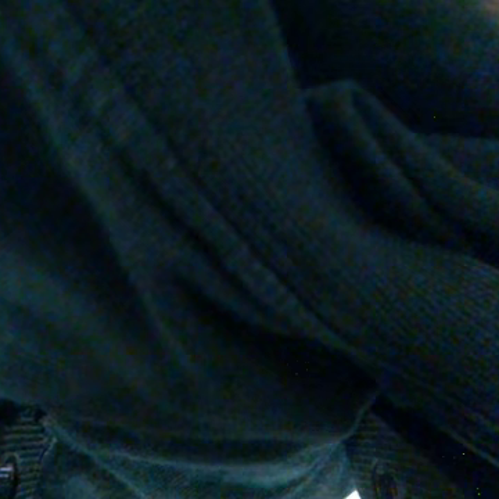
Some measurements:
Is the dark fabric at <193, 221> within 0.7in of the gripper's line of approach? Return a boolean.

False

